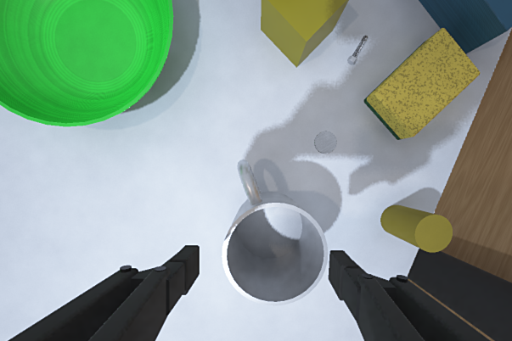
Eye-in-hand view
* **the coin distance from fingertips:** 16 cm
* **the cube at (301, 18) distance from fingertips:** 20 cm
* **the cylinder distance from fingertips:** 15 cm
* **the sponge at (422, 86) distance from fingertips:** 23 cm
